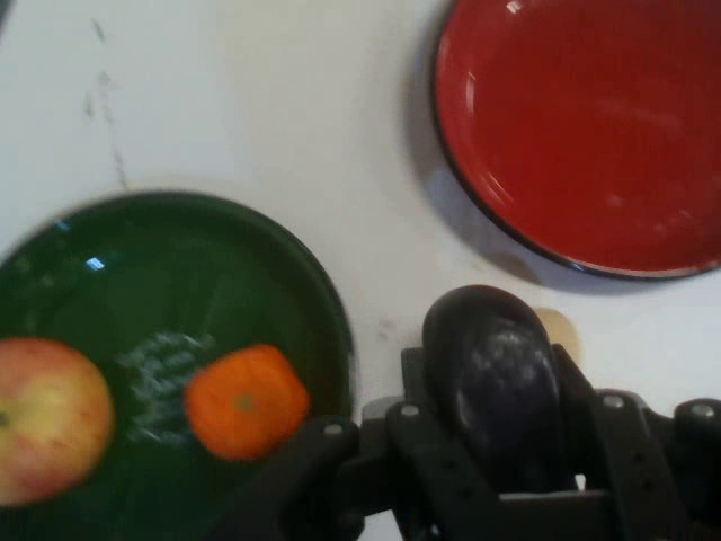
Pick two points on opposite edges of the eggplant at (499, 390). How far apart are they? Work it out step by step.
True size ~ 2.8 cm
Opposite edges: (431, 400), (559, 382)
Size in the image = sqrt((559 - 431)**2 + (400 - 382)**2) = 129 px
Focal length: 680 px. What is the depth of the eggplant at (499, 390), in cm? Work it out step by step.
Distance from the camera = focal length * true size / size in the image = 680 * 2.8 / 129 = 14.8 cm
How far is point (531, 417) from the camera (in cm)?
14.6
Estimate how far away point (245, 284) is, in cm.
40.2
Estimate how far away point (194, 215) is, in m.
0.39
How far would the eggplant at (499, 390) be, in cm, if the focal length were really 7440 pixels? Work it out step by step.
Distance from the camera = focal length * true size / size in the image = 7440 * 2.8 / 129 = 161.5 cm
